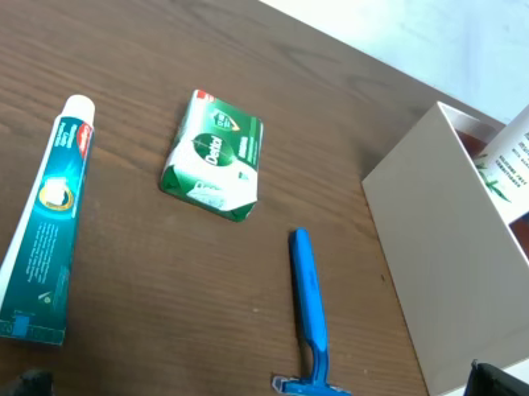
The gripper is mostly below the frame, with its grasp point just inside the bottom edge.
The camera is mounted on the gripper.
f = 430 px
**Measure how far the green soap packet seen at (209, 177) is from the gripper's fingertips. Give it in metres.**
0.174 meters

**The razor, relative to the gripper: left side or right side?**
right

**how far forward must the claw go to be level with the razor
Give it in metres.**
0.091 meters

